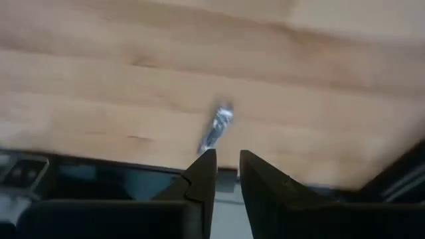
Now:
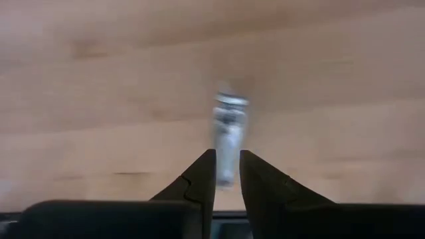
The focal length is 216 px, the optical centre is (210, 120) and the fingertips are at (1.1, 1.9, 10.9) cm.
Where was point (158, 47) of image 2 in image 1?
[189, 72]
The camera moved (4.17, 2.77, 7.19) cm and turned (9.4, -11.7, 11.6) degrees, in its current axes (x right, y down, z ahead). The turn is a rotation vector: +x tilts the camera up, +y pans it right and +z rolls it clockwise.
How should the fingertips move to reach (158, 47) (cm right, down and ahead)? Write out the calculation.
In image 1: (189, 72)
Lens distortion: small
Without the rotation = (189, 72) rotated by (-9.4, 11.7, -11.6) degrees = (228, 109)
Disparity in x = 228 - 158 = 70 px
Pixels from centre = 228 - 210 = 18 px
Depth = (focal length · move right - pixels from centre · move ahead) / disparity = (216 · 4.17 - 18 · 7.19) / 70 = (900.72 - 129.42) / 70 = 771.3 / 70 = 11.0 cm
Right of the camera = (x - centre x) · depth / focal length = (158 - 210) · 11.0 / 216 = -2.6 cm
Down from the camera = (y - centre y) · depth / focal length = (47 - 120) · 11.0 / 216 = -3.7 cm
Offset = (right, down, depth) - fingertips = (-2.6, -3.7, 11.0) - (1.1, 1.9, 10.9) = (-3.7, -5.6, 0.1) cm
Would closing now pinch that exact spot? no
